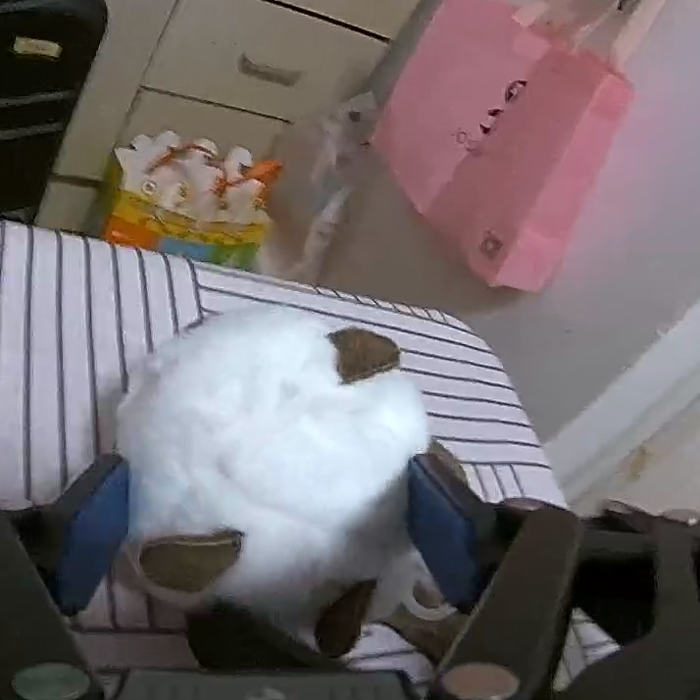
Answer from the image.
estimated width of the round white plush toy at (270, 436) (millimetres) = 59
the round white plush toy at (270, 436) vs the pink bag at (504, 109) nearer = round white plush toy
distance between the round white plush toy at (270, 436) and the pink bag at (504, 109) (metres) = 0.734
